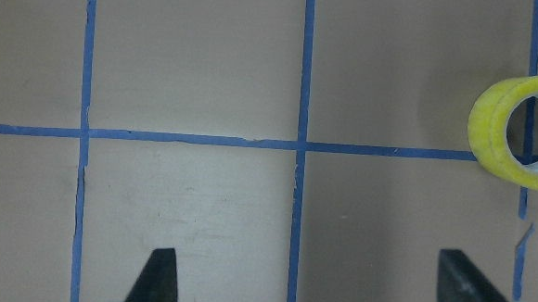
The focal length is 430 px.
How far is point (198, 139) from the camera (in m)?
0.451
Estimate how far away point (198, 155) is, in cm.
45.1
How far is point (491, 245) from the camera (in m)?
0.447
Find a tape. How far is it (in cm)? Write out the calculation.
Position in the image: (493, 107)
Edges: (516, 78), (516, 182)
Size in the image = 182 - 78 = 104 px
Physical size: about 9.9 cm
Depth = focal length * physical size / size in the image = 430 * 9.9 / 104 = 40.9 cm
